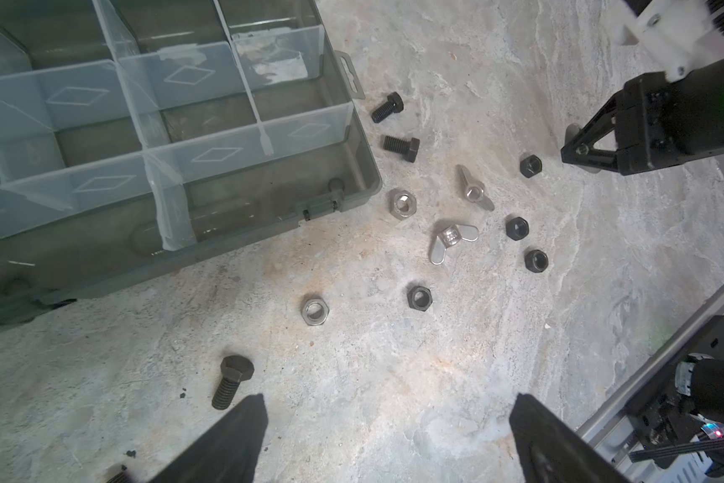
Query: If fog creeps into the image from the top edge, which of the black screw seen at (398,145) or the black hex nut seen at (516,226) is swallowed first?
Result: the black screw
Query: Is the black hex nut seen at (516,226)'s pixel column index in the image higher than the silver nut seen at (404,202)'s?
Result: yes
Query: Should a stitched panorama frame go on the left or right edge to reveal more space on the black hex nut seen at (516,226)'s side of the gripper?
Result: right
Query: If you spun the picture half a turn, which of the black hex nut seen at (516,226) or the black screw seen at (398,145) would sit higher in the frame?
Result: the black hex nut
